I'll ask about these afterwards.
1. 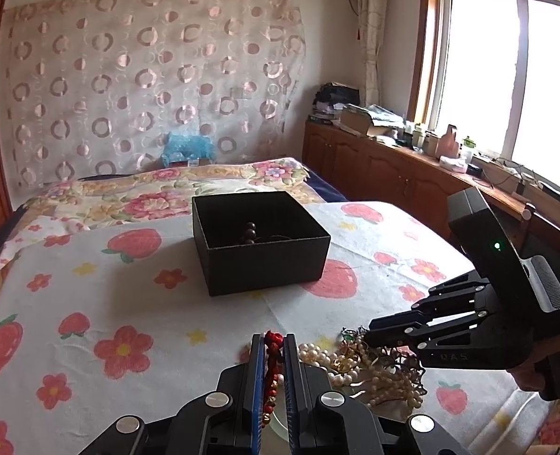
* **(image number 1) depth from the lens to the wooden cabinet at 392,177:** 1.6 metres
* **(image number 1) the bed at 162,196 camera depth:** 1.2 metres
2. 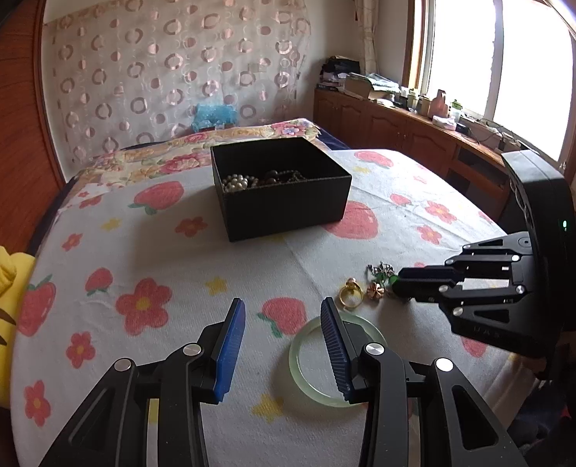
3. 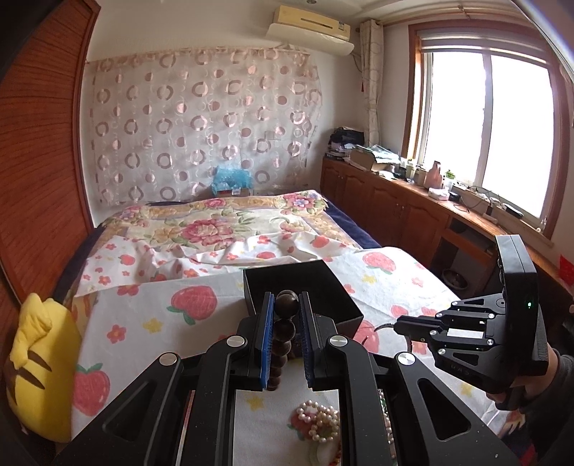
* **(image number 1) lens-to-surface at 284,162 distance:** 1.6 metres
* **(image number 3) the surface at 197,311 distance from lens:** 0.3 metres
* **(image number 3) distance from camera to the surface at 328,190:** 2.3 metres
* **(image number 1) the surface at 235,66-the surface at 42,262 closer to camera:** the surface at 42,262
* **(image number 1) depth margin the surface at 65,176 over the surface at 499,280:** 1.5 metres
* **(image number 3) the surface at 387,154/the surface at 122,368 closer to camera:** the surface at 122,368
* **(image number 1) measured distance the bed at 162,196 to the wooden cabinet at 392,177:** 1.3 metres
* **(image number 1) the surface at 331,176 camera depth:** 2.2 metres
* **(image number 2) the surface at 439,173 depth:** 1.2 metres
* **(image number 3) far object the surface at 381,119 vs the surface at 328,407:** the surface at 381,119
